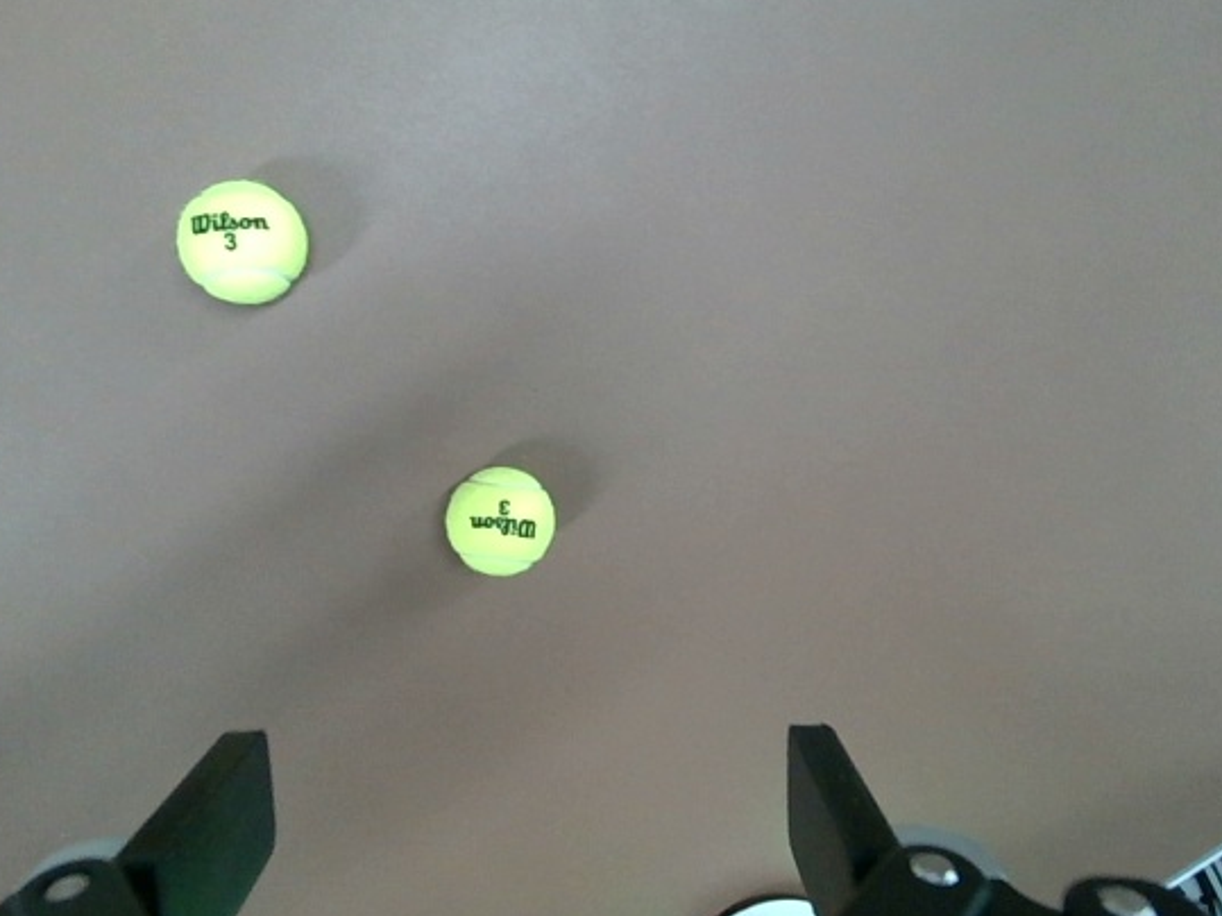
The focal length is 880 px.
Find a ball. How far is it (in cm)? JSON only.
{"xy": [243, 239], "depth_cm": 47.1}
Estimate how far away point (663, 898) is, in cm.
70.1
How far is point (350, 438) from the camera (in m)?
0.569
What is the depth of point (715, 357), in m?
0.596
